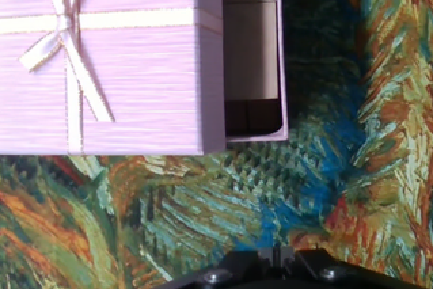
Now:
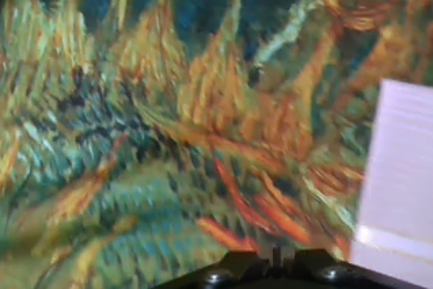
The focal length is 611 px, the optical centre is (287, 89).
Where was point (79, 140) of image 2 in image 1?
out of view
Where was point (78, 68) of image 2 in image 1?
out of view
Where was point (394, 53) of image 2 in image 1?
out of view
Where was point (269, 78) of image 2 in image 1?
out of view
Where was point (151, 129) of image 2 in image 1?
out of view
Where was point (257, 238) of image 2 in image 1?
out of view
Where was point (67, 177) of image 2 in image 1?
out of view
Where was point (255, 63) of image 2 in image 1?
out of view
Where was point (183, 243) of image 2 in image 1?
out of view
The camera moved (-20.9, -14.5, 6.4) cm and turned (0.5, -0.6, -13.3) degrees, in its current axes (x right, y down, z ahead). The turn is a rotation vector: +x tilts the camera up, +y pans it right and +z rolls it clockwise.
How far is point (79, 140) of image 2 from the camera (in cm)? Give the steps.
In image 1: out of view, so can't triangulate
Depth ≈ 36.3 cm
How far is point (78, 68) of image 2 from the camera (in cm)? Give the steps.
In image 1: out of view, so can't triangulate
Depth ≈ 36.4 cm
